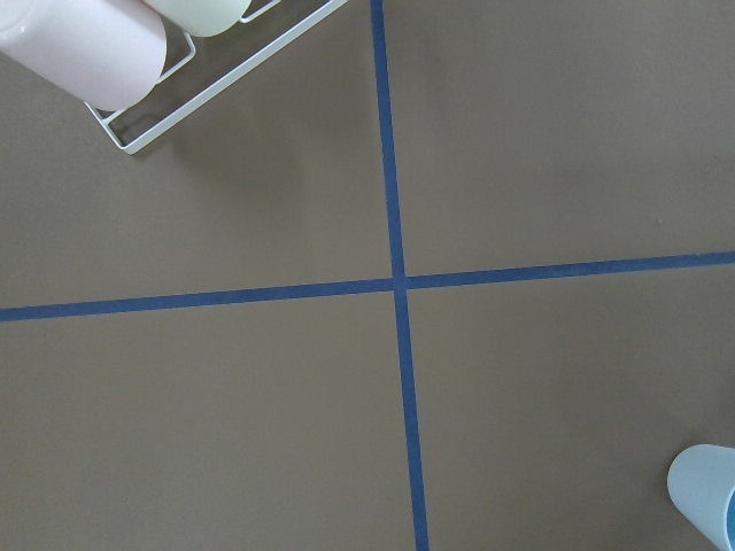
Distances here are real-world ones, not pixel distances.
the spot at (x=559, y=340) to the spot at (x=178, y=445) dist:
30.5 cm
Euclidean the spot at (x=643, y=457)–the spot at (x=652, y=167):
22.6 cm
the spot at (x=559, y=340) z-depth:
41.3 cm
measured distance the spot at (x=671, y=101) to the spot at (x=477, y=266):
20.4 cm
depth reading for the spot at (x=140, y=334):
41.7 cm
